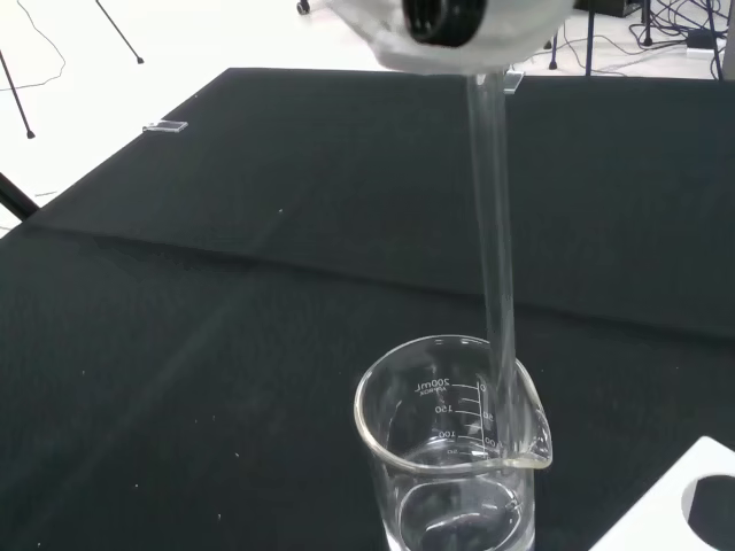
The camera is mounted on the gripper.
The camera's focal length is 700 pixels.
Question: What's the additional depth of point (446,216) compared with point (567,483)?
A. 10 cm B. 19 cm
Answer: B. 19 cm

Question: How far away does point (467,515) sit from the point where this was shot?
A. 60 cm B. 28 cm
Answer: B. 28 cm

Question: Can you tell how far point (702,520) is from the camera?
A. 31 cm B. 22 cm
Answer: A. 31 cm

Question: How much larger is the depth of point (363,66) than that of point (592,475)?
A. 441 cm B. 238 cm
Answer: B. 238 cm

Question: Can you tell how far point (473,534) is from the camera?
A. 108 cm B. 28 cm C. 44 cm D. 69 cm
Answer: B. 28 cm

